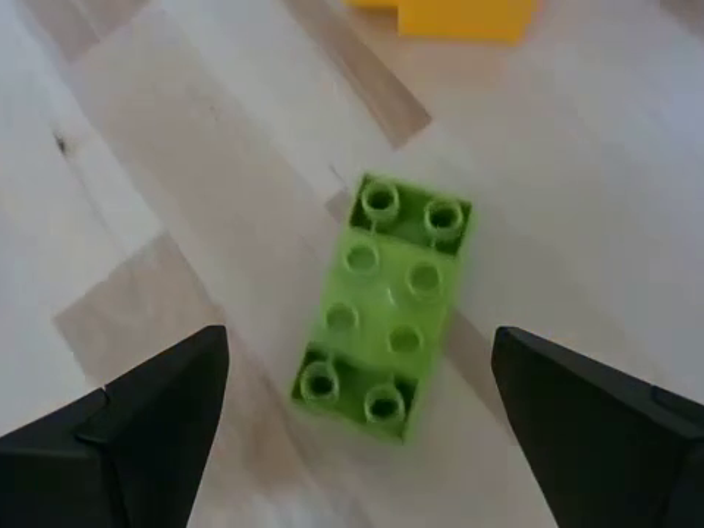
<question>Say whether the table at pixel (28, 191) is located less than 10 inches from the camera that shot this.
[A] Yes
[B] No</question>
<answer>[A]</answer>
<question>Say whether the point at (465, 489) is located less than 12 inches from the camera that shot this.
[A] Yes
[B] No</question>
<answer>[A]</answer>
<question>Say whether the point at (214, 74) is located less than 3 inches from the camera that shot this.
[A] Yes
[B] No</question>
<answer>[B]</answer>
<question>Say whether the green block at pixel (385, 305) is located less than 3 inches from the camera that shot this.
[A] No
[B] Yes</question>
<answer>[A]</answer>
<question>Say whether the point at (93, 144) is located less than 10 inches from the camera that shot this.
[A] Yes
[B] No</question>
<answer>[A]</answer>
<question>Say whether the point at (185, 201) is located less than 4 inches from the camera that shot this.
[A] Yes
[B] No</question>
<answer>[B]</answer>
